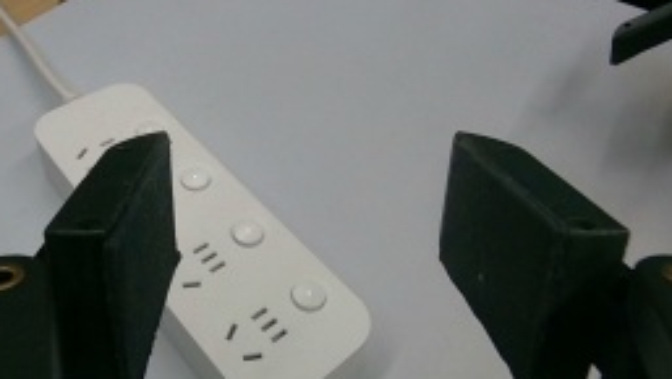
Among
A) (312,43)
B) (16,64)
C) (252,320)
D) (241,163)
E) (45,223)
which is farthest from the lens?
(312,43)

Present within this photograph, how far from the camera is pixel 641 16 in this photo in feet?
1.126

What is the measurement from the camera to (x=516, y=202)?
9.0 centimetres

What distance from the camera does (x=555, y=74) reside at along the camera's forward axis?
0.430 m

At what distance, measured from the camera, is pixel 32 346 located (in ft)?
0.193

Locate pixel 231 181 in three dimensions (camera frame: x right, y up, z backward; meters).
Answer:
(-0.053, 0.004, -0.282)

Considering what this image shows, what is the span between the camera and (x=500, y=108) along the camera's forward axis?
39.8 cm

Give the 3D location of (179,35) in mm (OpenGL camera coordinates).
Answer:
(-114, 112, -404)

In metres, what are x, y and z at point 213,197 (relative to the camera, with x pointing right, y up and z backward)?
(-0.061, -0.004, -0.274)

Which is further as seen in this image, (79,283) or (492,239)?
(492,239)

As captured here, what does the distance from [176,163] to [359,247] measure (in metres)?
0.106

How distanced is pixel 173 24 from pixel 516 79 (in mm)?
251

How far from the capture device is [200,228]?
0.260m

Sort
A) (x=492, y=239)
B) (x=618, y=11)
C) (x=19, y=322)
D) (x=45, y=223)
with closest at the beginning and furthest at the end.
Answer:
(x=19, y=322) → (x=492, y=239) → (x=45, y=223) → (x=618, y=11)

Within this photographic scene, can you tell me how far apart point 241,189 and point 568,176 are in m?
0.205

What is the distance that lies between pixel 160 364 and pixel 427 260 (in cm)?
14.6

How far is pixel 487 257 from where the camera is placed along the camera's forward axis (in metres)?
0.098

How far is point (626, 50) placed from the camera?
350 millimetres

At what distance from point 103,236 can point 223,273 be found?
179 millimetres

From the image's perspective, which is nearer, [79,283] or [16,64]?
[79,283]

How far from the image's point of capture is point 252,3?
1.449ft

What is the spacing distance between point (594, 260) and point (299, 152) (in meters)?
0.272

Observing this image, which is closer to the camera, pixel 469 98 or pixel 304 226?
pixel 304 226
